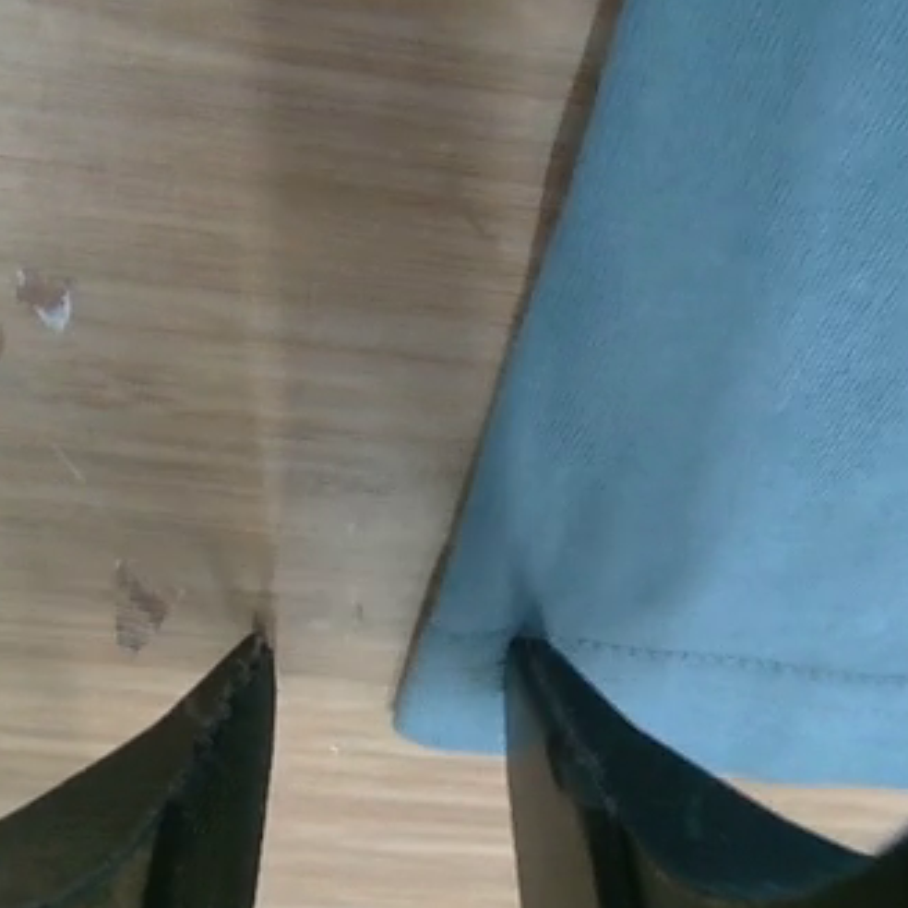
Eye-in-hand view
fingertips → the cloth located at (890, 469):
0.067 m
